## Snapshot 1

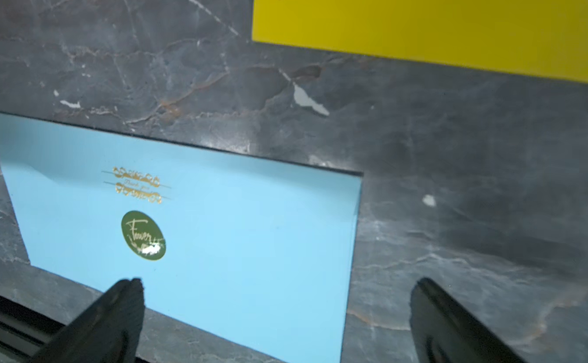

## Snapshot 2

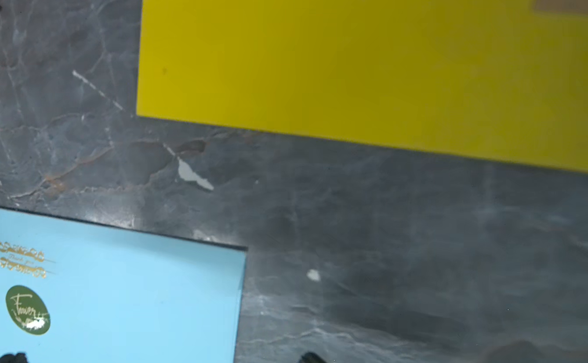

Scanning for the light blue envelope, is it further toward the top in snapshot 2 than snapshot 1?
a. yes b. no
b. no

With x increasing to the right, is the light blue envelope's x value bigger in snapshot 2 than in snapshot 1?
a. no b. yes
a. no

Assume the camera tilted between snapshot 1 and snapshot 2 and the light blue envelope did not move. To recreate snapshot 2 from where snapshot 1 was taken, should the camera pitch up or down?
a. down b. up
b. up

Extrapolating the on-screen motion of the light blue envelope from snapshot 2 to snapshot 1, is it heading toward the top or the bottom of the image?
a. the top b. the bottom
a. the top

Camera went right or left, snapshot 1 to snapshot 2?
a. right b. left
a. right

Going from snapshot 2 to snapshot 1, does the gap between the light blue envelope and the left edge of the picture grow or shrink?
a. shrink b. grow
b. grow

